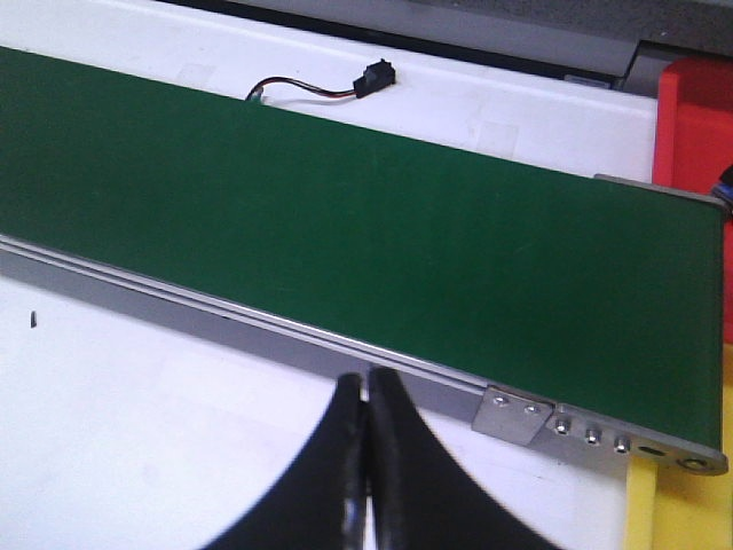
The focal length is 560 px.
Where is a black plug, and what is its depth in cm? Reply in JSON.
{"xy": [378, 77], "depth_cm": 49.3}
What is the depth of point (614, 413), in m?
0.273
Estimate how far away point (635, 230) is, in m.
0.329
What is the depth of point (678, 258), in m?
0.319
